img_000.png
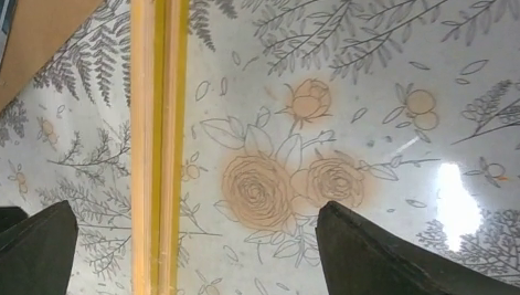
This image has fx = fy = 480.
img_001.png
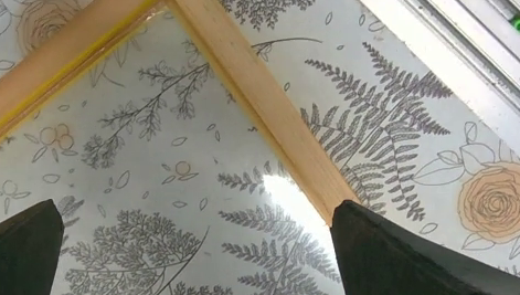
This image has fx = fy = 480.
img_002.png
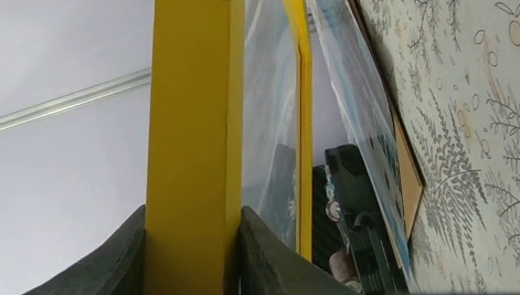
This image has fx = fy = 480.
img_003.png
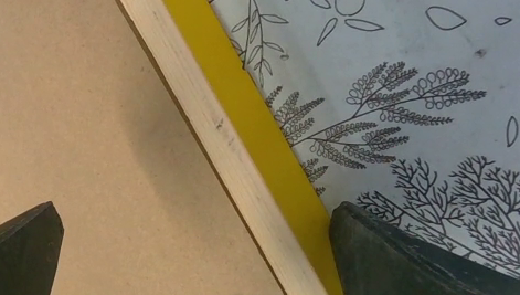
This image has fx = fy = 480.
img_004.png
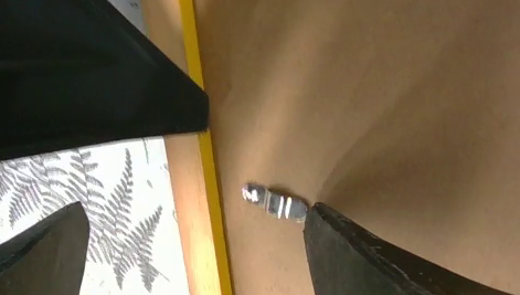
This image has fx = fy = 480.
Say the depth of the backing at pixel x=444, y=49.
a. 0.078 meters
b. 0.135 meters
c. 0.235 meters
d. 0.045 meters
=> b
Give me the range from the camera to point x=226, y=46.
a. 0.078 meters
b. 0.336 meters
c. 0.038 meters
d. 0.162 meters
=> d
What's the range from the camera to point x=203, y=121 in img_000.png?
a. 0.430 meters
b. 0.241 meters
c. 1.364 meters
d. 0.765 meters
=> b
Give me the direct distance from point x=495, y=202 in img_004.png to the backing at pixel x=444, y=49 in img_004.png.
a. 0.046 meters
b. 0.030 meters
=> a
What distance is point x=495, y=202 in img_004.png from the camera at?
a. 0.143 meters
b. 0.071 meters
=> a
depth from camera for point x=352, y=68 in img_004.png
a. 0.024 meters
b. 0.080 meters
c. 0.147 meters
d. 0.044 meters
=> c
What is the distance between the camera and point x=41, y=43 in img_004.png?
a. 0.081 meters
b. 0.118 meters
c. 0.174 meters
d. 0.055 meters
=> b
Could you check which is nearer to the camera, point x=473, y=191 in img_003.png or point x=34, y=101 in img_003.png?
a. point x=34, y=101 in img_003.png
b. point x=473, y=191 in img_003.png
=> b
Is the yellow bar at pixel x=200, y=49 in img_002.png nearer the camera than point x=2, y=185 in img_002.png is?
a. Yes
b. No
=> a
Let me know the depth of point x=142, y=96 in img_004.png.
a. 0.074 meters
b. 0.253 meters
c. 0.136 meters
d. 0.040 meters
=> c
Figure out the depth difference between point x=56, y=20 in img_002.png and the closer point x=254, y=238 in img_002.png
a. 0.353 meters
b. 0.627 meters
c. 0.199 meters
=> b
